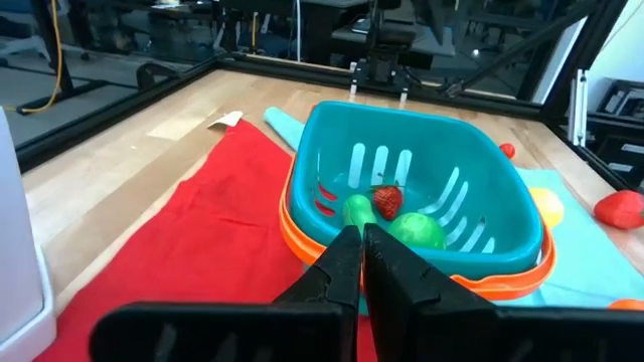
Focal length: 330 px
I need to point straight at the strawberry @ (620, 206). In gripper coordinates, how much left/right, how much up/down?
To line the gripper up with the strawberry @ (620, 206) in its own frame, it should move 320 mm right and 91 mm down.
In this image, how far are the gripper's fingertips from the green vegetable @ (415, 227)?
About 156 mm straight-line.
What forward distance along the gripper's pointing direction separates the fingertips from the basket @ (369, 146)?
Around 264 mm to go.
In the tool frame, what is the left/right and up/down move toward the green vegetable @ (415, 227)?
The gripper should go 59 mm right and 62 mm down.
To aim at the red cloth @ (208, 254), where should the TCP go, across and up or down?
Slide 104 mm left and 87 mm down.
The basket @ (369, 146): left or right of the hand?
Right, that's it.
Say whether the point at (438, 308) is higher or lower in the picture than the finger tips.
The point at (438, 308) is lower in the picture.
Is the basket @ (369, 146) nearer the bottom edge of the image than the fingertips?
No.
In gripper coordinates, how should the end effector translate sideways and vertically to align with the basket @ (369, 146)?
The in-plane displacement from the gripper axis to the basket @ (369, 146) amounts to 39 mm right and 29 mm down.
